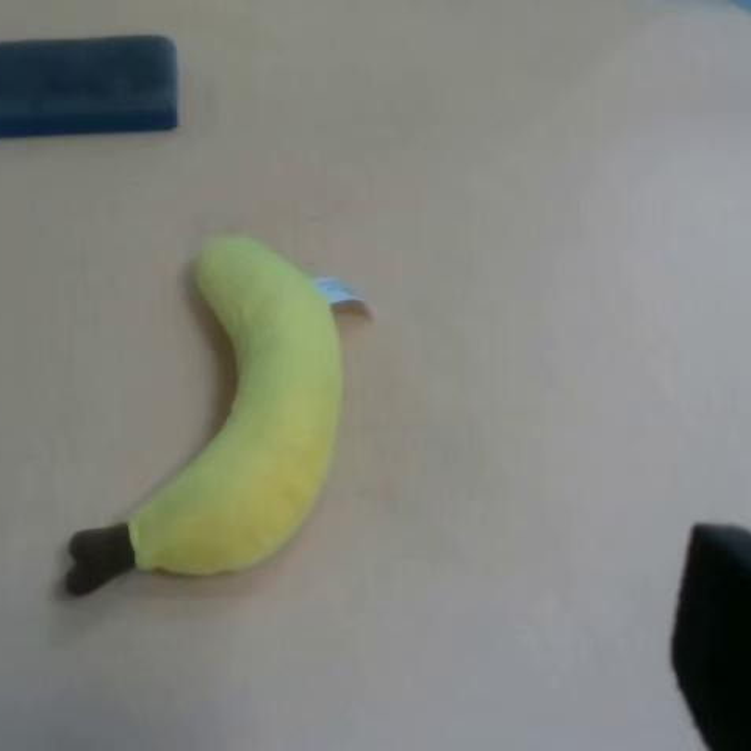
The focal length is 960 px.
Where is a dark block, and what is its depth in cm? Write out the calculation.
Position in the image: (74, 86)
Edge pixels: (69, 40), (73, 134)
Apparent size = √((73 − 69)² + (134 − 40)²) = 94 px
Real size ≈ 5.4 cm
Depth = focal length × real size ÷ apparent size = 960 × 5.4 ÷ 94 = 55.1 cm
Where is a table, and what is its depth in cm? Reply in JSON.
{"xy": [578, 235], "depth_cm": 50.2}
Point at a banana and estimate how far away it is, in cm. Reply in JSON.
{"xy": [277, 440], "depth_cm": 37.4}
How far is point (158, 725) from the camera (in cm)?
35.3
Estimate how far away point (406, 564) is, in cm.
39.3
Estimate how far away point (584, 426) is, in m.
0.435
